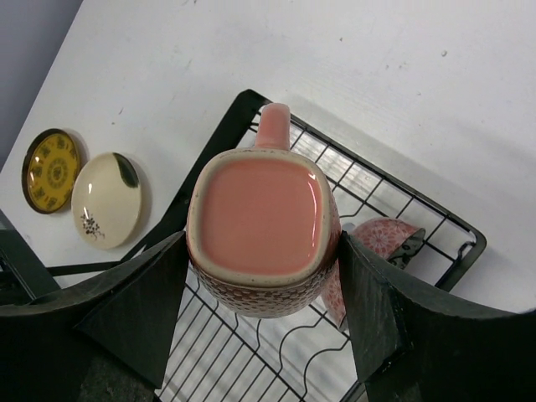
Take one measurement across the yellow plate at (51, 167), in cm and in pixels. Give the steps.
True size ≈ 15.1 cm
Edges: (35, 210), (63, 131)
Size in pixels = sqrt((63 - 35)^2 + (210 - 131)^2) = 84 px
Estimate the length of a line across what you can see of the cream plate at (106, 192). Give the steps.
True size ≈ 15.2 cm
Edges: (106, 153), (106, 249)
Size in pixels = 249 - 153 = 96 px
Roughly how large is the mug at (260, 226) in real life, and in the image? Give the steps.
True size ≈ 6.5 cm
Edges: (221, 153), (303, 306)
Size in pixels = sqrt((303 - 221)^2 + (306 - 153)^2) = 174 px
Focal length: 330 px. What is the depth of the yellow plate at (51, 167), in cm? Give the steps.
Depth = focal length * true size / size in pixels = 330 * 15.1 / 84 = 59.3 cm
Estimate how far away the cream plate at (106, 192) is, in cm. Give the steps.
Depth = focal length * true size / size in pixels = 330 * 15.2 / 96 = 52.2 cm
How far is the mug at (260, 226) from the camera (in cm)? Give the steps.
Depth = focal length * true size / size in pixels = 330 * 6.5 / 174 = 12.3 cm
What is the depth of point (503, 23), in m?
0.334
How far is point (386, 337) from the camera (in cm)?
7.8
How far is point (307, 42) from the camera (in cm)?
41.8
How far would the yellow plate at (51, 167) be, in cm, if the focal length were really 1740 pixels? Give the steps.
Depth = focal length * true size / size in pixels = 1740 * 15.1 / 84 = 312.8 cm
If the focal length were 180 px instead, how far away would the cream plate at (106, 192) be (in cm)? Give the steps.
Depth = focal length * true size / size in pixels = 180 * 15.2 / 96 = 28.5 cm
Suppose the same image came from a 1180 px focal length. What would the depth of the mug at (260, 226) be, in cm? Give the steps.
Depth = focal length * true size / size in pixels = 1180 * 6.5 / 174 = 44.1 cm
